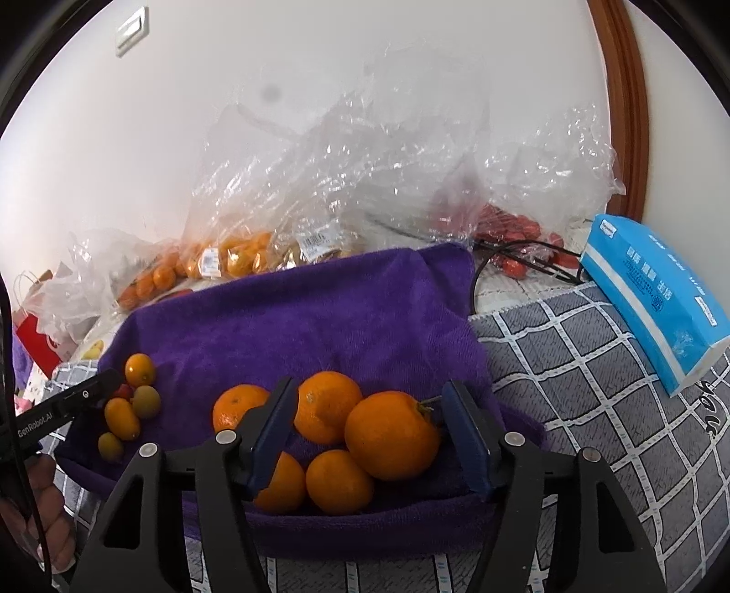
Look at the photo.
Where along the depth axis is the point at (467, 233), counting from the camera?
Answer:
approximately 24.9 centimetres
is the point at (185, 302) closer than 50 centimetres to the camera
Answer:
yep
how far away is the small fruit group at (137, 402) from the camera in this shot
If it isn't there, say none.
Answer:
approximately 15.5 centimetres
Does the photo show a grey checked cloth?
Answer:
yep
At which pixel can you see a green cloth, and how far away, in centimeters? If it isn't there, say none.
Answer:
none
